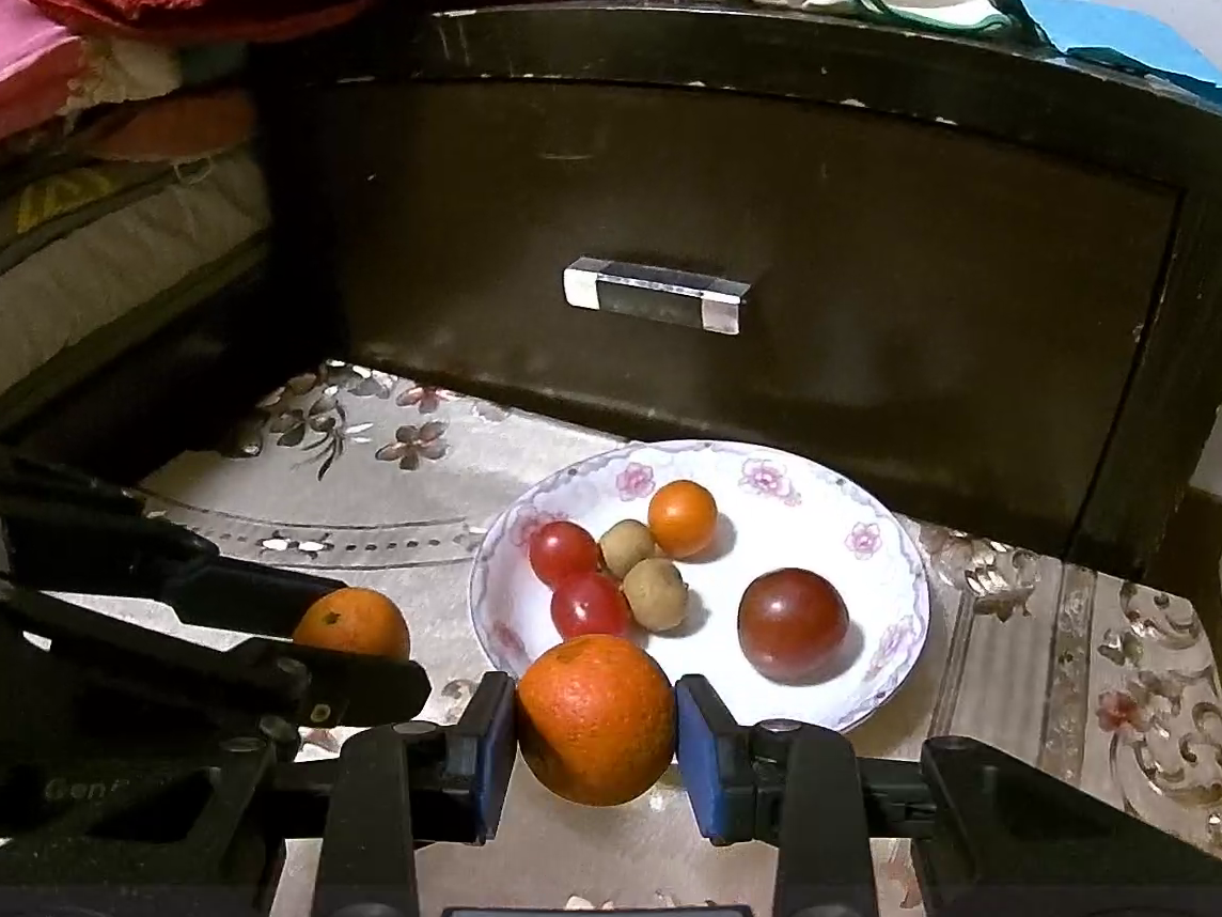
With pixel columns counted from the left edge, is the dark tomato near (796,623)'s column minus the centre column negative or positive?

Positive.

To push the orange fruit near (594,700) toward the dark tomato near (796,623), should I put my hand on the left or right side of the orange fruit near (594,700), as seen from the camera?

Left.

